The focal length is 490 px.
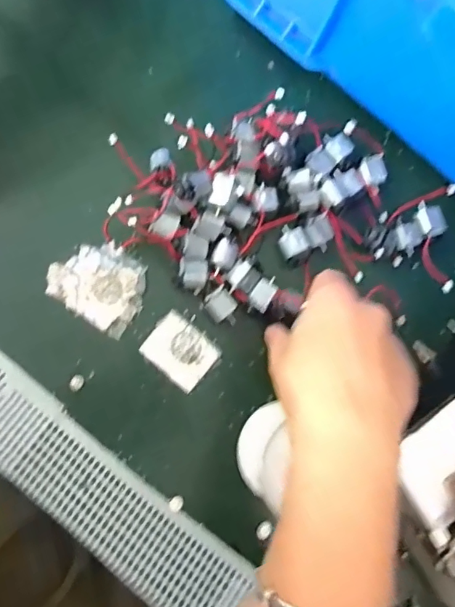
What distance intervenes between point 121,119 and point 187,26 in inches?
3.58

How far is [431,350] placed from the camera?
1.208 feet

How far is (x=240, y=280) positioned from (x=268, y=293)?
22 mm

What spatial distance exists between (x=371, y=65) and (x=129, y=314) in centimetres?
24.8

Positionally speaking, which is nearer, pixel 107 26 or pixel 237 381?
pixel 237 381

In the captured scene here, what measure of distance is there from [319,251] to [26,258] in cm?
25.0

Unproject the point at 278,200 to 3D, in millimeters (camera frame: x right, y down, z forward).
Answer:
(37, -76, 357)

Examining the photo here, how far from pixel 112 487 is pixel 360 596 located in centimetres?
17.4

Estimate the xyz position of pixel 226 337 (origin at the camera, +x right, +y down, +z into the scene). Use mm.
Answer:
(-1, 24, 350)

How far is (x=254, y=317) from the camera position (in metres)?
0.350

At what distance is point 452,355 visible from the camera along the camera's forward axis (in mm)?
366

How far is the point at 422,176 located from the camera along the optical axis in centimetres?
38.4

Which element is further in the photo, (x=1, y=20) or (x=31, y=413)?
(x=1, y=20)

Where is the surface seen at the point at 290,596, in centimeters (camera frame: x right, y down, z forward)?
(2.5, 11.8, 20.7)

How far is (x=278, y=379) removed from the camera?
0.259 m

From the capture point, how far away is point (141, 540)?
31.9 cm

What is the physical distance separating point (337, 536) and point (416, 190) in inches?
10.70

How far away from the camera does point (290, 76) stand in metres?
0.382

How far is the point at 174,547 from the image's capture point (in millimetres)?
322

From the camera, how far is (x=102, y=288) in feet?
1.108
